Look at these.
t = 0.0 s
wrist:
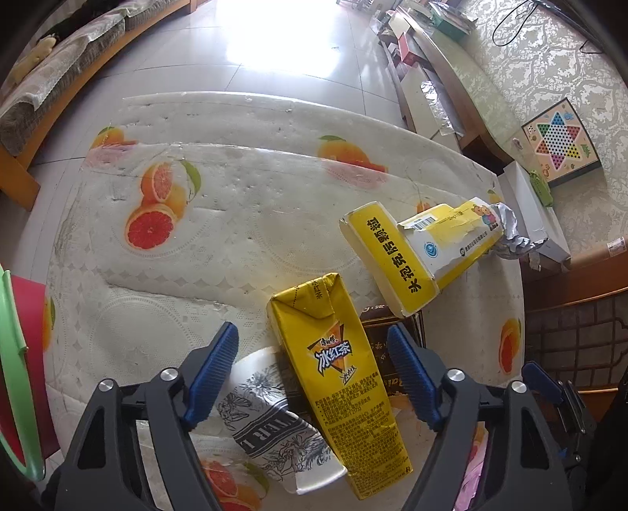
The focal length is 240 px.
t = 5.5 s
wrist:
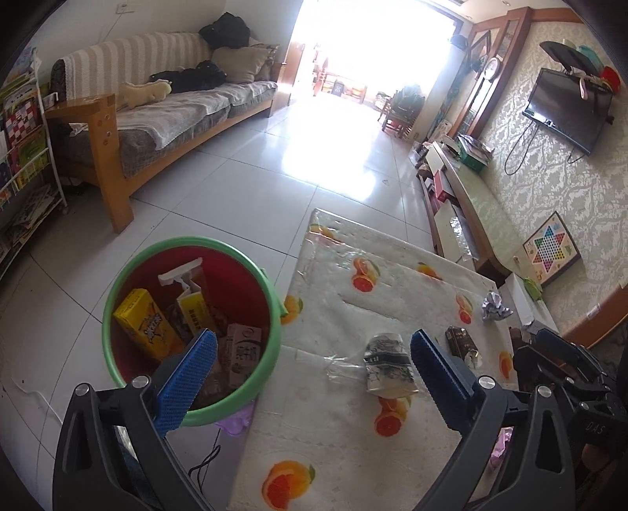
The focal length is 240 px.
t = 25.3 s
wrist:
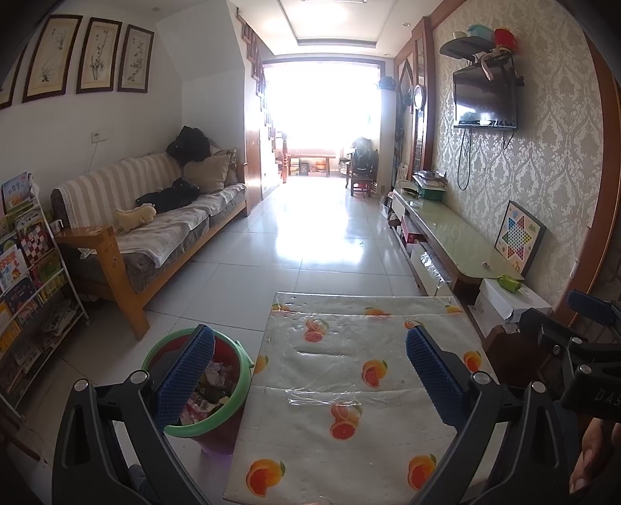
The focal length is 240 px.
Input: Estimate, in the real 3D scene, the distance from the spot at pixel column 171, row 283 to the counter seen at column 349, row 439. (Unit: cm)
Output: 150.4 centimetres.
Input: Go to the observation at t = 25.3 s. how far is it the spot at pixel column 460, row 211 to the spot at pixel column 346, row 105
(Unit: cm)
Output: 314.6 centimetres.
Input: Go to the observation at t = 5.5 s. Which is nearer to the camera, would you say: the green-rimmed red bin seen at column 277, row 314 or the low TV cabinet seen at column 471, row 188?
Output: The green-rimmed red bin.
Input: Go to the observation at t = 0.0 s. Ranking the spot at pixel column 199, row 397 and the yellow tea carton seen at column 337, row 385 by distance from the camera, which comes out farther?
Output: The yellow tea carton seen at column 337, row 385.
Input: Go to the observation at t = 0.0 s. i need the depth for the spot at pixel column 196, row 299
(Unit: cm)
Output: 14.6 centimetres.
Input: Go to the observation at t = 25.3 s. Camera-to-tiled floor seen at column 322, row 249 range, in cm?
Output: 191.2 centimetres.
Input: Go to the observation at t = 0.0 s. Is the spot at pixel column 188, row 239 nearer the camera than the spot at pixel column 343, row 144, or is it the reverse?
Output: The spot at pixel column 188, row 239.
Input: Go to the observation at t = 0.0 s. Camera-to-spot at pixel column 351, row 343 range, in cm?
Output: 10.9 centimetres.
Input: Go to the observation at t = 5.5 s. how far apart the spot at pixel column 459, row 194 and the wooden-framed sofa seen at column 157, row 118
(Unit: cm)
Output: 161.7 centimetres.
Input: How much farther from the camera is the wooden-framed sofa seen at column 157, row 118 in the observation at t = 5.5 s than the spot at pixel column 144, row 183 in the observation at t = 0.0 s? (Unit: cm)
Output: 60.6 centimetres.
